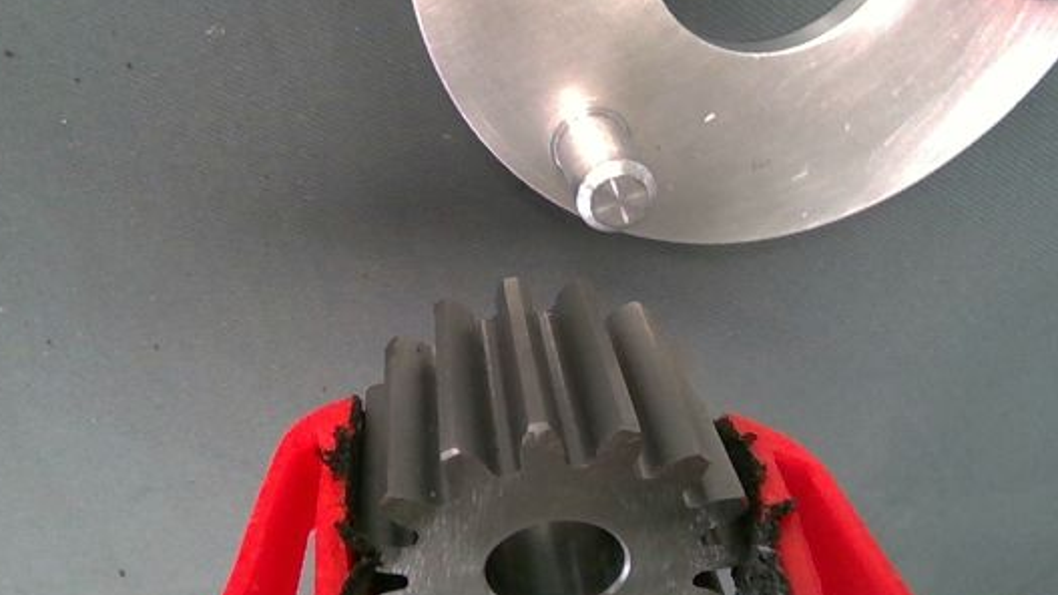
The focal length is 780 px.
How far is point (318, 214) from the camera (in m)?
0.17
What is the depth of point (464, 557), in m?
0.08
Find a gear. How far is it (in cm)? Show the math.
Position in the image: (553, 501)
Edges: (364, 469), (740, 491)
Span in pixels = √((740 - 364)² + (491 - 469)²) = 377 px
True span ≈ 3.9 cm
Distance = focal length × true span / span in pixels = 780 × 3.9 / 377 = 8.1 cm
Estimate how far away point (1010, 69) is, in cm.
15.6
